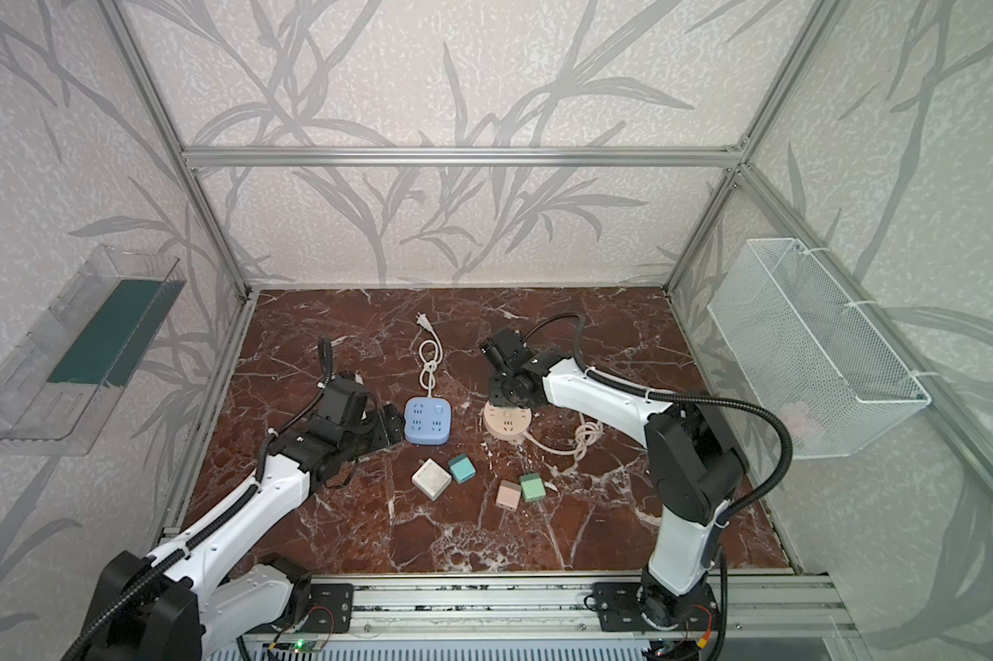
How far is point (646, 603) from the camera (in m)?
0.681
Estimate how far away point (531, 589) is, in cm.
78.4
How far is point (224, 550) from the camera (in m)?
0.457
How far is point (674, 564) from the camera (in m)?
0.609
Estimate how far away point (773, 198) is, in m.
0.887
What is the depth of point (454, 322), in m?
1.174
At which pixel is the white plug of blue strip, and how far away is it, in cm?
(422, 319), 114.4 cm
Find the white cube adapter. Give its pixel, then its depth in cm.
(431, 479), 86.7 cm
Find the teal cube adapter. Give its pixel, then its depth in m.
(463, 469), 0.893 m
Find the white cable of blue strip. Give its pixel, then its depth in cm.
(430, 352), 110.2 cm
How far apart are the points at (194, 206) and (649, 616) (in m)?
1.210
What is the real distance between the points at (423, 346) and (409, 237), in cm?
28.8
